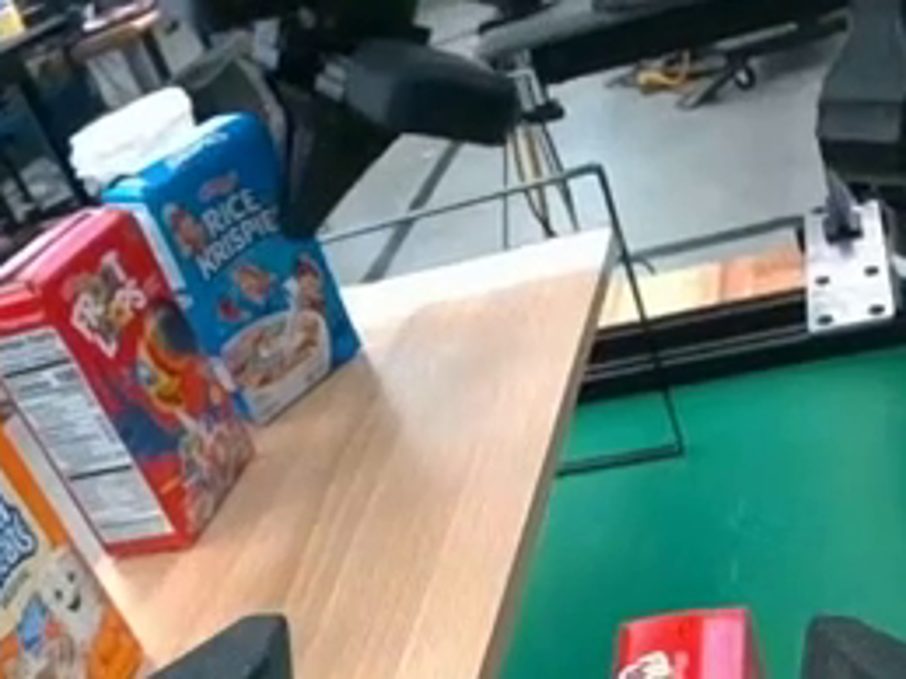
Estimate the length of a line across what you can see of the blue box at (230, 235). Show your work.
Actual size ~ 12.6 cm
Endpoints: (177, 152), (321, 376)
Apparent size = sqrt((321 - 177)**2 + (376 - 152)**2) = 266 px
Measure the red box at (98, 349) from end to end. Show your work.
Actual size ~ 13.0 cm
Endpoints: (29, 241), (208, 521)
Apparent size = sqrt((208 - 29)**2 + (521 - 241)**2) = 332 px
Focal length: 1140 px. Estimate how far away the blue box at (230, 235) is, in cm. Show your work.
Depth = focal length * actual size / apparent size = 1140 * 12.6 / 266 = 54.0 cm
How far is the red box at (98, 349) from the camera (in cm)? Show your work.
Depth = focal length * actual size / apparent size = 1140 * 13.0 / 332 = 44.6 cm
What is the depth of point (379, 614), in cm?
37.9
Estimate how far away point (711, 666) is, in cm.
33.8
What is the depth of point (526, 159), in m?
1.250
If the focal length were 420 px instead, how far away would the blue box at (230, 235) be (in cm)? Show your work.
Depth = focal length * actual size / apparent size = 420 * 12.6 / 266 = 19.9 cm
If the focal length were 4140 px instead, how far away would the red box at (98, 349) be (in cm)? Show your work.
Depth = focal length * actual size / apparent size = 4140 * 13.0 / 332 = 162.1 cm
